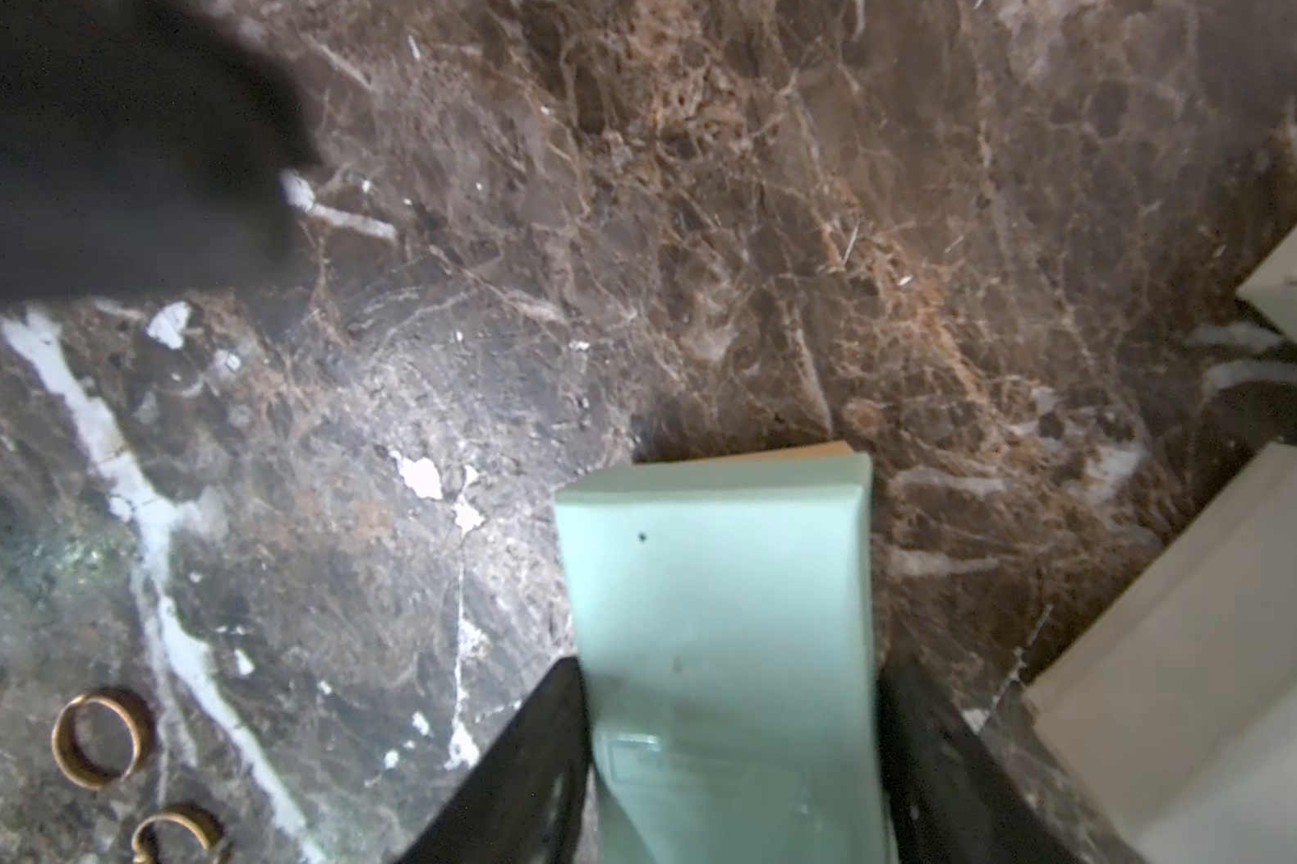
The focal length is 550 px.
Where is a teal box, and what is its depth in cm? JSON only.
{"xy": [715, 561], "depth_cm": 7.9}
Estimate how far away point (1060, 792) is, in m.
0.12
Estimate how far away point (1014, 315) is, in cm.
11.6
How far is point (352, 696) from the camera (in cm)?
12.3
